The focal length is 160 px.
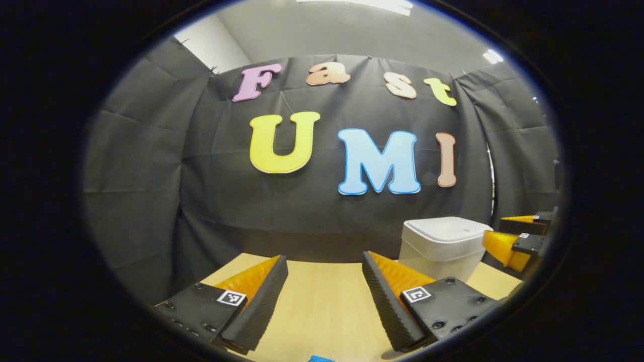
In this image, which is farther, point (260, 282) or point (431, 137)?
point (431, 137)

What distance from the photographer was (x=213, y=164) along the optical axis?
1.935 feet

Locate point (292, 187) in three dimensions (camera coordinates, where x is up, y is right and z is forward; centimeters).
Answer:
(-1.4, -11.5, 60.5)

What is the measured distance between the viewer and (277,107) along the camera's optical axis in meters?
0.607

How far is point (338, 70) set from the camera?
1.977ft

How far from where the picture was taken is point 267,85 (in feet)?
1.979

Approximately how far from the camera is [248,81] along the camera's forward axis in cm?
58.9

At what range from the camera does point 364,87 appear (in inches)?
22.82

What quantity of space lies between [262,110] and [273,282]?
71.8 cm

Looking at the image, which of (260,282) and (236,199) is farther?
(236,199)

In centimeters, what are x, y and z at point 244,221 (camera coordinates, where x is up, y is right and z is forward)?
(-18.0, -32.8, 60.9)

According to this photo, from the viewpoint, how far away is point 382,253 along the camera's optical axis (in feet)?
1.923

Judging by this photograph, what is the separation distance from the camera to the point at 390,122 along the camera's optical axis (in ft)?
1.882

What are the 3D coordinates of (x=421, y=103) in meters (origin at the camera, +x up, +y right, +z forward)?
(0.447, 0.483, 0.574)

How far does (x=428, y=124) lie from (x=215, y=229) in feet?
3.700

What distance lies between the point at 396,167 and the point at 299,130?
0.408 m

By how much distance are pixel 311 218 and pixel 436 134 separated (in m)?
0.693

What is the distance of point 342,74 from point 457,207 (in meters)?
0.889

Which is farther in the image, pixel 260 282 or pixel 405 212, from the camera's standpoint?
pixel 405 212

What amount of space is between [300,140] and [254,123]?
22.4 centimetres

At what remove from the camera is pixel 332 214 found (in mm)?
593
